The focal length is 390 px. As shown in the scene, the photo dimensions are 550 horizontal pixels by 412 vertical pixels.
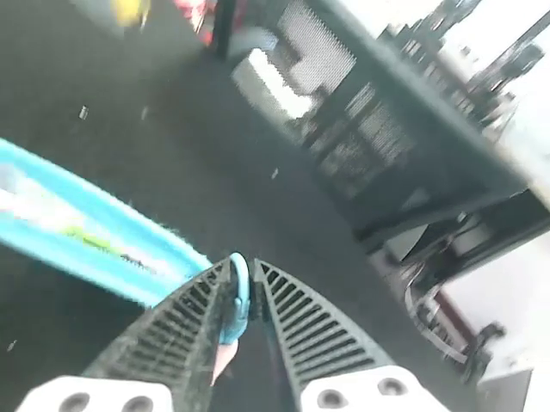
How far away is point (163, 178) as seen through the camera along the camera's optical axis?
1.330 feet

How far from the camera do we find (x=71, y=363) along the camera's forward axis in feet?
0.891

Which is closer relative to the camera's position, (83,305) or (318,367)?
(318,367)

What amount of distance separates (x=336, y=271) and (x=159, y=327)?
14.80 inches

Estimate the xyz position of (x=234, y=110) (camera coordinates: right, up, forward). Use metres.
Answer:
(-0.056, 0.132, 0.536)

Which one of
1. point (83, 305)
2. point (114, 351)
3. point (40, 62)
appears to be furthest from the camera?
point (40, 62)

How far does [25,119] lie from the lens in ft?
1.185

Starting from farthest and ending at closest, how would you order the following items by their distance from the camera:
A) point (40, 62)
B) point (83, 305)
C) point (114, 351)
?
1. point (40, 62)
2. point (83, 305)
3. point (114, 351)

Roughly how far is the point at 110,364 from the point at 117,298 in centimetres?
25.0

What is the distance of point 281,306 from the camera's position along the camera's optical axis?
0.354 feet

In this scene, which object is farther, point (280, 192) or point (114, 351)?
point (280, 192)

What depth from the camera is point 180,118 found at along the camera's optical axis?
472 mm

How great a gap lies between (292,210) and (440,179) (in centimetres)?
19.2

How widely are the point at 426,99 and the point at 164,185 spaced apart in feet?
1.009

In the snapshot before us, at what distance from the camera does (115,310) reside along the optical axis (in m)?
0.308

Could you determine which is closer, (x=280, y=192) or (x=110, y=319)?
(x=110, y=319)

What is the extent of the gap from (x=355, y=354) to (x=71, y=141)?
36.7cm

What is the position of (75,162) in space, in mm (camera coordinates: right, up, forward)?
(-186, 41, 363)

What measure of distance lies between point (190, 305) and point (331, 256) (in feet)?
1.222

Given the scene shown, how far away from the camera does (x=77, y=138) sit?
378 millimetres

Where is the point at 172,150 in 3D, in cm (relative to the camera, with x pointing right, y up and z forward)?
(-11.4, 6.2, 43.4)

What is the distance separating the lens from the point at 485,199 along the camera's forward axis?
18.45 inches

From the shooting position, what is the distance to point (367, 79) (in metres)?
0.488
